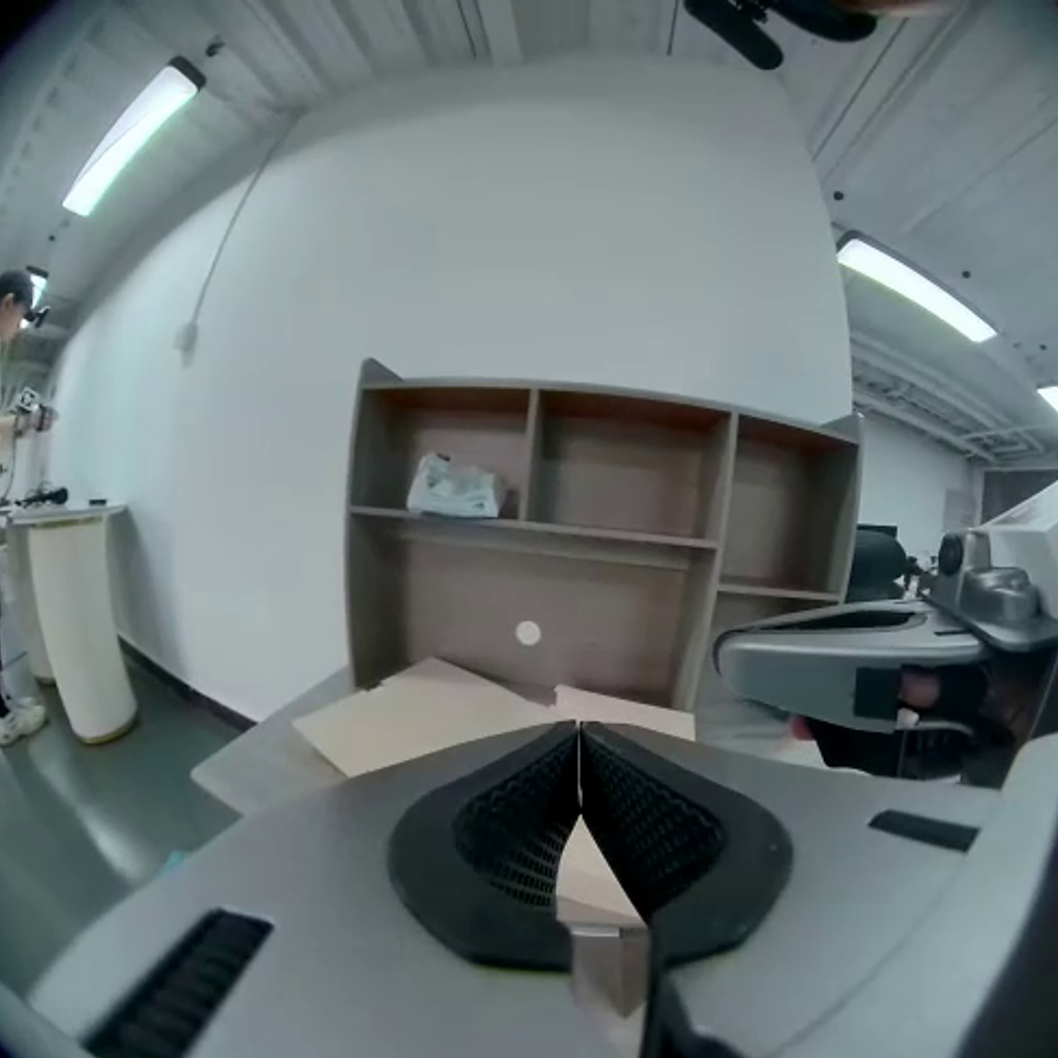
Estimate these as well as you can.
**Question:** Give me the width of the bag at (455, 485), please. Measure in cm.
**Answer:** 13.4 centimeters

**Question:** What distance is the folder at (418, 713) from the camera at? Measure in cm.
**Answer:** 47.7 centimeters

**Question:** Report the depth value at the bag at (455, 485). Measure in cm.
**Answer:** 48.6 centimeters

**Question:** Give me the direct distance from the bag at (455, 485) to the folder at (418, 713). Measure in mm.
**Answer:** 374 millimeters

